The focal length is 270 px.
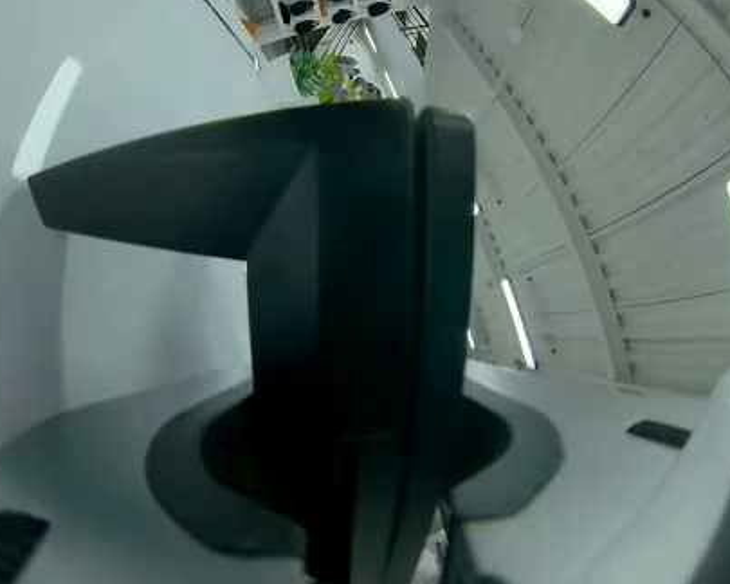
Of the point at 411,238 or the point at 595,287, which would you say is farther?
the point at 595,287

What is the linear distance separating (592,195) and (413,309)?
294.6cm

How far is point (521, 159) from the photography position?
9.170 feet

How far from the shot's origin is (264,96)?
1.041 ft

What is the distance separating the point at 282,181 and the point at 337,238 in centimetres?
2.2

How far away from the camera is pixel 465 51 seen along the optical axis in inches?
98.64

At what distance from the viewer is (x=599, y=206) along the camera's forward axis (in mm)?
1975

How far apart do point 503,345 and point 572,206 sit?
347.4 centimetres

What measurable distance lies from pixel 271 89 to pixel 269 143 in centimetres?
37.1

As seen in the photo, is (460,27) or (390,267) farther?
(460,27)

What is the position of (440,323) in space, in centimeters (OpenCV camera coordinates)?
(2.1, 0.9, 7.8)

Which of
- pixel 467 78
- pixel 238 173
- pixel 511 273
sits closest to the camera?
pixel 238 173

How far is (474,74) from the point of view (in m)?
2.818

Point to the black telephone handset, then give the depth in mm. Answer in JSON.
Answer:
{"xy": [350, 303], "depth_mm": 75}

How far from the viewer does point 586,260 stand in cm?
224.0

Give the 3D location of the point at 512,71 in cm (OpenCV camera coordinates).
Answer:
(170.7, -232.5, 218.4)

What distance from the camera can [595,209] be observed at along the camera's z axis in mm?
2034

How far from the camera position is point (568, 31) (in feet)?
4.232
